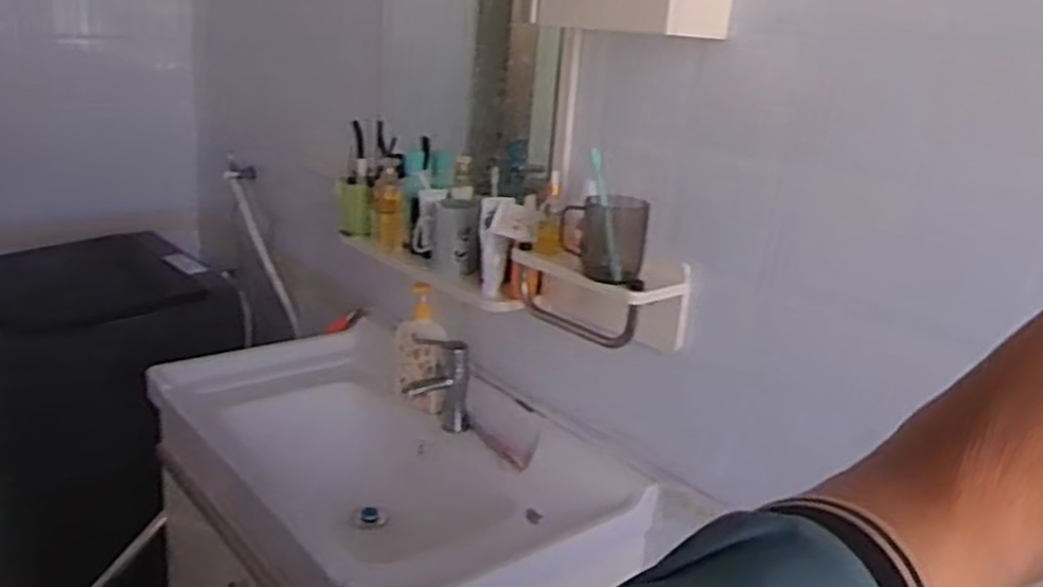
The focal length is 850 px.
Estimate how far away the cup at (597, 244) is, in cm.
110.5
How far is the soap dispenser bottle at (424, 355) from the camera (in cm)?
147.1
